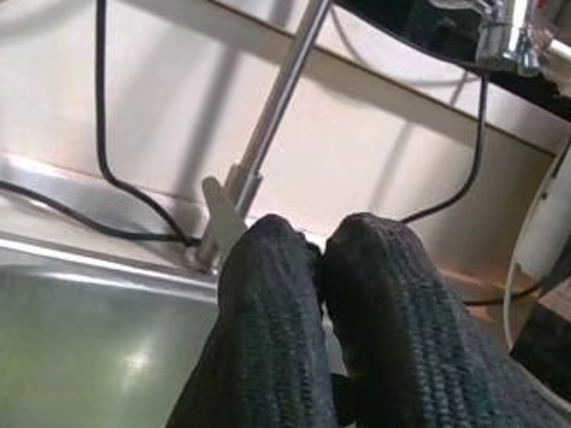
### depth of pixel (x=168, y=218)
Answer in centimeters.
56.3 centimeters

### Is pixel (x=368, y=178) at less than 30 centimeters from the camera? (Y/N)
N

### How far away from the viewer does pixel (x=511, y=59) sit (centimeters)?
38.2 centimeters

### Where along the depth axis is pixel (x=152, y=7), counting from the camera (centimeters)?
53.0 centimeters

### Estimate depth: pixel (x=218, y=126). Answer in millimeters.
594 millimeters

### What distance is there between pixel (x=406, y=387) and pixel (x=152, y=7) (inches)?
20.0 inches

